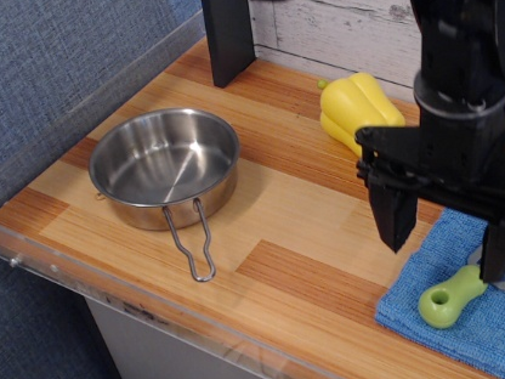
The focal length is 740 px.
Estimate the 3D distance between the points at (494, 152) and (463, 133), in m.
0.039
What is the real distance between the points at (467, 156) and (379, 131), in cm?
5.5
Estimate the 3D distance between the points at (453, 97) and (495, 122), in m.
0.038
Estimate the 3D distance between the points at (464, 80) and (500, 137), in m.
0.069
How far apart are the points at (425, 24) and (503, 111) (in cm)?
6.9
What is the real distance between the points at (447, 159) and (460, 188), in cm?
3.1
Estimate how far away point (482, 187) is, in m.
0.333
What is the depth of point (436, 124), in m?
0.318
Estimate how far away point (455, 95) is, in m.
0.300
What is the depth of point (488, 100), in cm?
30.3
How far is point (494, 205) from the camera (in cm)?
34.9
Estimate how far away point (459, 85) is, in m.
0.295
